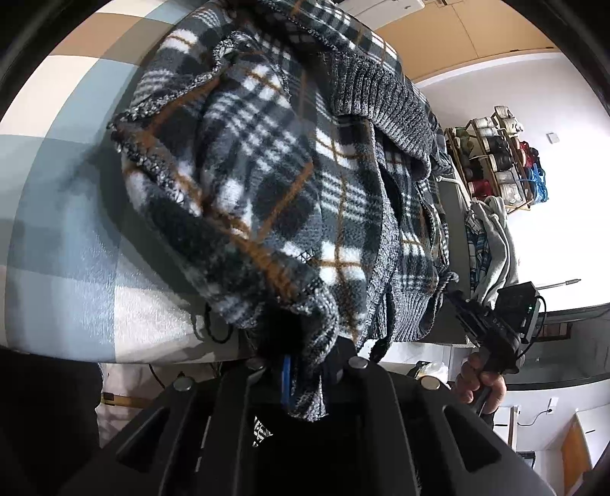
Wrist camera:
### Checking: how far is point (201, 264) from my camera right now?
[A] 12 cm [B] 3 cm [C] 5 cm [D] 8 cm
D

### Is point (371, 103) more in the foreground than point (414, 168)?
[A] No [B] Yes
B

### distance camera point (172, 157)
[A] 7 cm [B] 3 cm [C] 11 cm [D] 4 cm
A

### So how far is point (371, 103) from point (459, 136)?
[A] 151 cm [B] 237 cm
A

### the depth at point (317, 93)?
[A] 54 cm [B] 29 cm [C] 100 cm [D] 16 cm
D

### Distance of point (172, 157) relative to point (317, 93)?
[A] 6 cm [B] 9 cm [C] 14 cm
C

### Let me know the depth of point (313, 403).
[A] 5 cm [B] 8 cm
B

